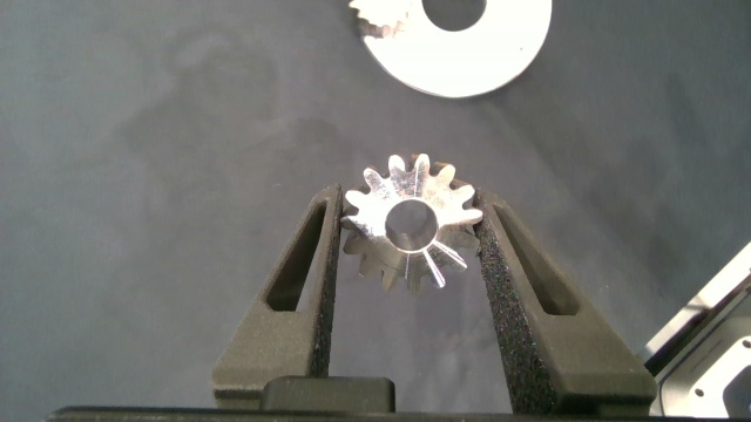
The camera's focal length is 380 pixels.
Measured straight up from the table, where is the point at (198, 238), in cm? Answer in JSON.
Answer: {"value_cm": 0.0}
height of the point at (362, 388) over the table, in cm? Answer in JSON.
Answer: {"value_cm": 21.0}
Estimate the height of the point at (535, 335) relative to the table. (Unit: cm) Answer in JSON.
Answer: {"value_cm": 19.9}
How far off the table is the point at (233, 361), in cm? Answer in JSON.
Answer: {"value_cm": 20.2}
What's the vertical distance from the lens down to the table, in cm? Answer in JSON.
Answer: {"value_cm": 27.1}
